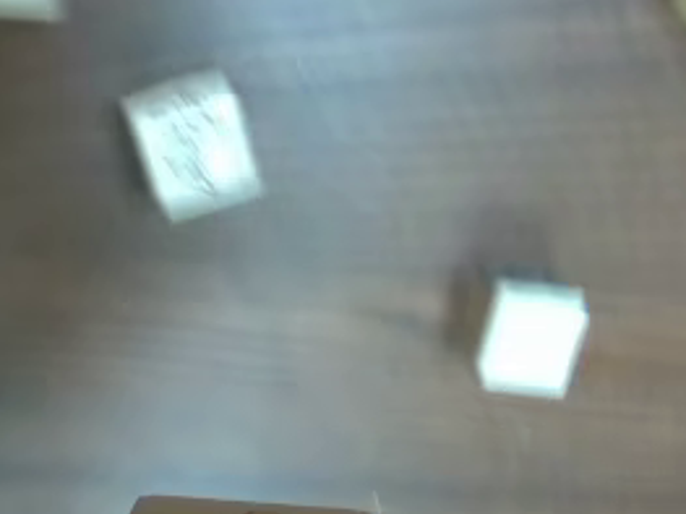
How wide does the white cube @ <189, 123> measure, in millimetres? 30 millimetres
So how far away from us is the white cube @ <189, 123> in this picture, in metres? 0.235 metres
